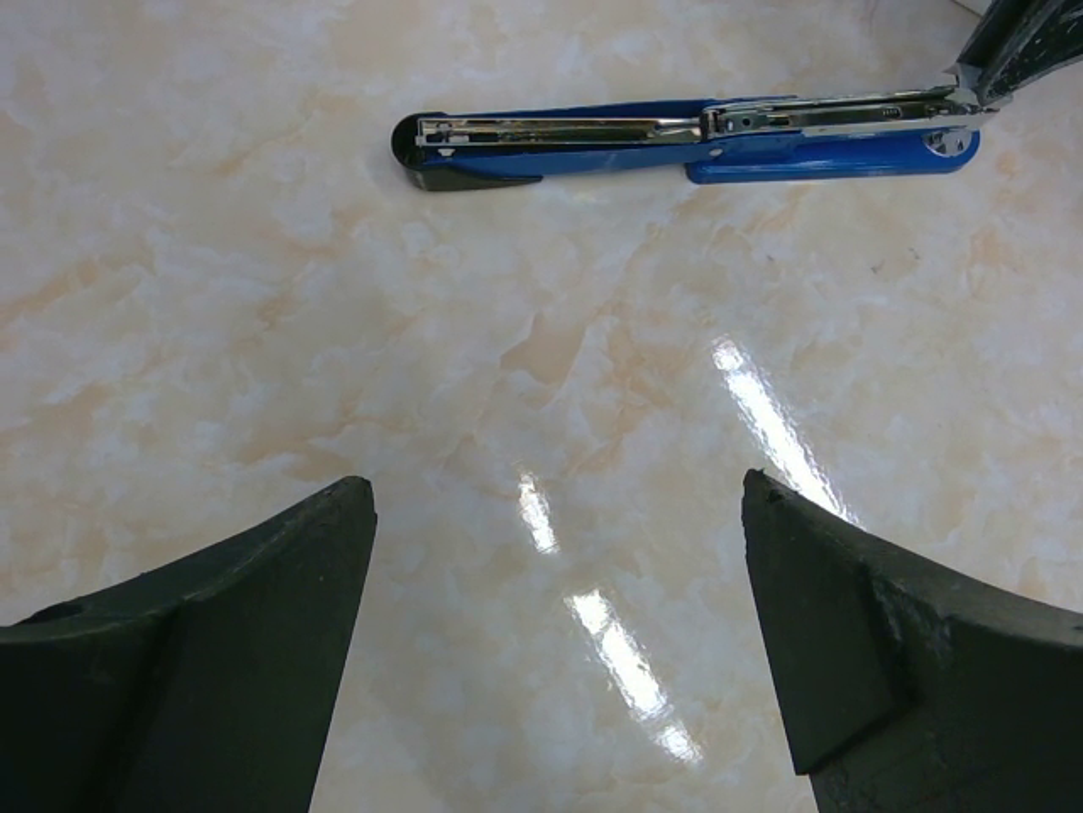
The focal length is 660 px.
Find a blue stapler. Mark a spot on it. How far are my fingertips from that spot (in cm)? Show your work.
Where the fingertips would meet: pixel (554, 493), depth ≈ 14.9 cm
Blue stapler: pixel (904, 131), depth ≈ 30.7 cm
Forward = object depth − fingertip depth = 30.7 − 14.9 = 15.8 cm
Right of the fingertips ≈ 16.5 cm
Down from the fingertips ≈ -14.9 cm
Straight-line distance = √(forward² + right² + down²) = √(15.8² + 16.5² + (-14.9)²) = 27.3 cm
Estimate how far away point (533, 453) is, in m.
0.298
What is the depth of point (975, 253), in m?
0.331
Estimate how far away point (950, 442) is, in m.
0.317
